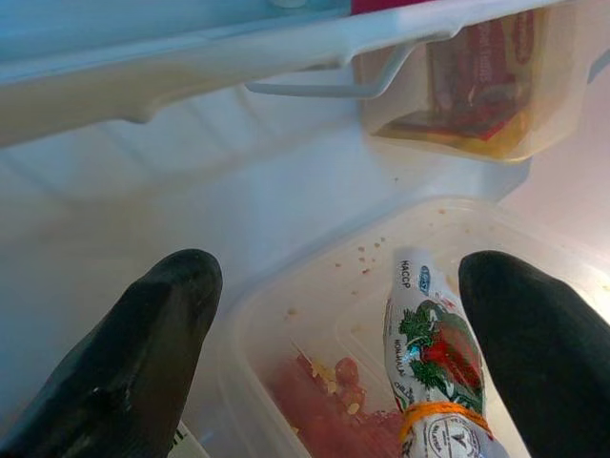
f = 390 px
estimated depth of pixel (183, 334) ... 0.077 m.
viewer distance to pixel (512, 339) ... 0.078 m.
estimated 3D distance, pixel (545, 390) to pixel (515, 386) ... 0.009 m.
dist pixel (162, 349) to pixel (512, 339) ... 0.067 m.
pixel (545, 390) depth estimate ... 0.068 m.
true distance pixel (559, 302) to pixel (507, 267) ... 0.016 m.
